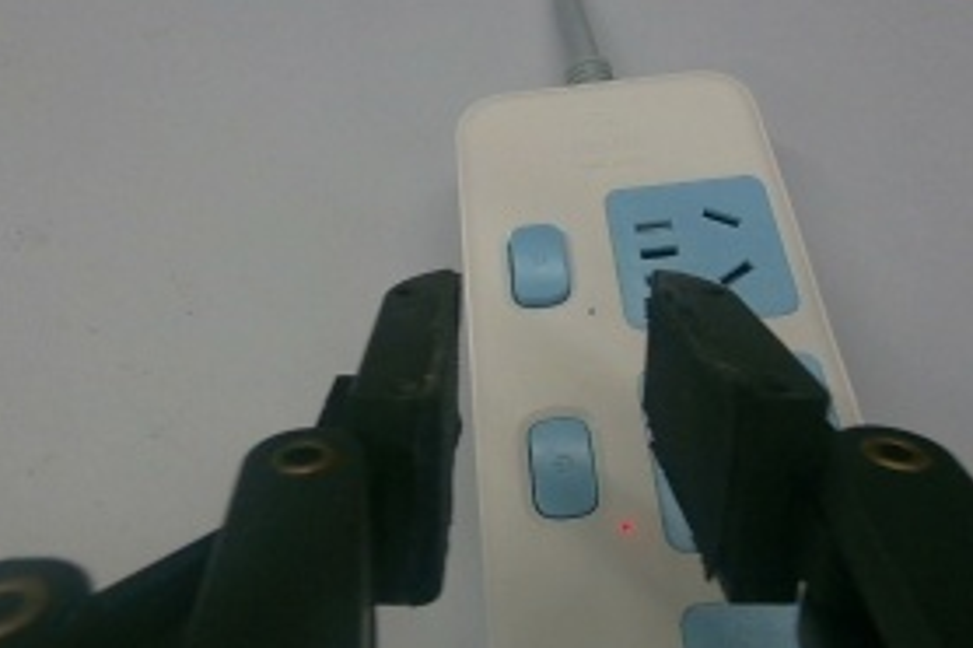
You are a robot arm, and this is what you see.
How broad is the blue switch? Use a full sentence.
The breadth of the blue switch is about 1.1 centimeters.
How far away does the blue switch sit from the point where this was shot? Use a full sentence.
The camera is separated from the blue switch by 13.7 centimeters.
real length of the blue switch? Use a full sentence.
Physically, the blue switch is about 1.8 centimeters in length.
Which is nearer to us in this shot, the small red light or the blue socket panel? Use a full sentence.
Comparing the small red light and the blue socket panel, the smaller distance from the camera belongs to the small red light.
